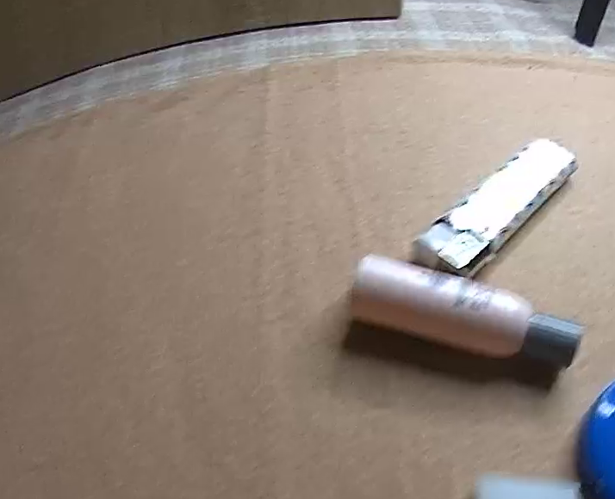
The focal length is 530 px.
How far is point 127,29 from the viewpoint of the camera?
11.69 inches

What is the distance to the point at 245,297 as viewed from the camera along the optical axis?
0.183m

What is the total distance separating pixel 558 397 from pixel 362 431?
6.3 cm

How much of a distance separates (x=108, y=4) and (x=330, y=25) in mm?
135

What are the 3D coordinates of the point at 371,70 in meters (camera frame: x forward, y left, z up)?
(0.261, -0.027, 0.093)

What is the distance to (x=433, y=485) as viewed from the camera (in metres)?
0.136

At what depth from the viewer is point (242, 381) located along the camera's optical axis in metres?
0.164

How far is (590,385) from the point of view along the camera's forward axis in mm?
148

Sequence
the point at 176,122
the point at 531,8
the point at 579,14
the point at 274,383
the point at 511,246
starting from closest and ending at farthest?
the point at 274,383
the point at 511,246
the point at 176,122
the point at 579,14
the point at 531,8

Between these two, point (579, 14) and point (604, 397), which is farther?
point (579, 14)

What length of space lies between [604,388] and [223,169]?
6.73 inches

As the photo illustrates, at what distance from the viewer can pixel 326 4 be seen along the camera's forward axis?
11.74 inches

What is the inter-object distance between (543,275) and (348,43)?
18.0cm

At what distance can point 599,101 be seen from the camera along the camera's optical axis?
9.50 inches

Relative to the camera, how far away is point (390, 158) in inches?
8.59

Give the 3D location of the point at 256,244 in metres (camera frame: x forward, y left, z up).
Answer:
(0.197, 0.019, 0.002)

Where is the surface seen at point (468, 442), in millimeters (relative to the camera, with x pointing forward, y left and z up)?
(142, -46, -56)

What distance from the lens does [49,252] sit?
212 mm

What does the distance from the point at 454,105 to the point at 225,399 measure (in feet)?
0.548

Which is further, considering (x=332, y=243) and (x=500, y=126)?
(x=500, y=126)

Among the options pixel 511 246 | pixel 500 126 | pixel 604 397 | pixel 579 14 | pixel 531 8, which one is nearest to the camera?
pixel 604 397

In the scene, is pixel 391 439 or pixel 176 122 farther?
pixel 176 122

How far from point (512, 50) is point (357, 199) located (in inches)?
5.99
